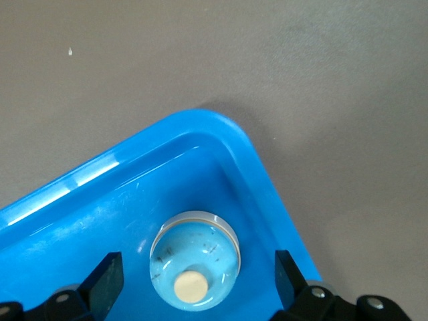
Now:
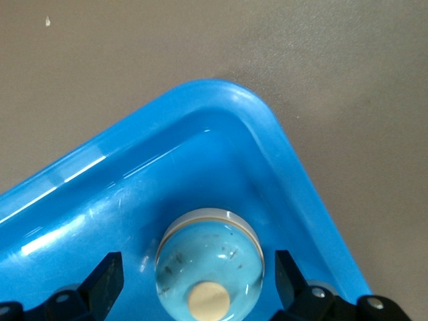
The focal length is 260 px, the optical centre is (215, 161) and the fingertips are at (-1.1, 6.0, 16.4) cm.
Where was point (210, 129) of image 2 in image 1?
[199, 146]
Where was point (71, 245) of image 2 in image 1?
[81, 236]
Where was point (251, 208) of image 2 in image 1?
[232, 212]
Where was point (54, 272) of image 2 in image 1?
[66, 259]
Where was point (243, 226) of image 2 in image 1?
[224, 227]
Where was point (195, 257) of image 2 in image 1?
[182, 251]
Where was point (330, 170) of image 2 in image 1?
[300, 183]
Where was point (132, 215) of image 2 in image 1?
[133, 214]
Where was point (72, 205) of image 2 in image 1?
[83, 204]
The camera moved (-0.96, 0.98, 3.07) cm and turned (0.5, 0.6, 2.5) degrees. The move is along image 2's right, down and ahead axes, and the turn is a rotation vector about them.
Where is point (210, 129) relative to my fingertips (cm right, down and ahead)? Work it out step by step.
Match in image 1: (199, 146)
Lens distortion: small
Corrected for the turn = (199, 146) rotated by (-0.5, -0.6, -2.5) degrees = (196, 149)
Disparity in y = 149 − 129 = 20 px
Pixels from centre = 149 − 161 = -12 px
Depth = (focal length × move down − pixels from centre × move ahead) ÷ disparity = (260 × 0.98 − (-12) × 3.07) ÷ 20 = (254.8 − (-36.84)) ÷ 20 = 291.64 ÷ 20 = 14.6 cm
Right of the camera = (x − centre x) × depth ÷ focal length = (210 − 215) × 14.6 ÷ 260 = -0.3 cm
Down from the camera = (y − centre y) × depth ÷ focal length = (129 − 161) × 14.6 ÷ 260 = -1.8 cm
From the fingertips = (right, down, depth) − fingertips = (-0.3, -1.8, 14.6) − (-1.1, 6.0, 16.4) = (0.8, -7.8, -1.8) cm
Would the fingertips close on that exact spot? no
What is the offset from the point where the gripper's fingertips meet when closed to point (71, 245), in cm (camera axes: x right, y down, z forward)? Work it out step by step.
Match in image 1: (81, 236)
Lens distortion: small
Corrected for the turn = (81, 236) rotated by (-0.5, -0.6, -2.5) degrees = (81, 245)
Disparity in x = 81 − 71 = 10 px
Pixels from centre = 81 − 215 = -134 px
Depth = (focal length × move right − pixels from centre × move ahead) ÷ disparity = (260 × (-0.96) − (-134) × 3.07) ÷ 10 = (-249.6 − (-411.38)) ÷ 10 = 161.78 ÷ 10 = 16.2 cm
Right of the camera ≈ -9.2 cm
Down from the camera ≈ 5.3 cm
From the fingertips = (right, down, depth) − fingertips = (-9.2, 5.3, 16.2) − (-1.1, 6.0, 16.4) = (-8.1, -0.7, -0.2) cm
Would the fingertips close on that exact spot? no
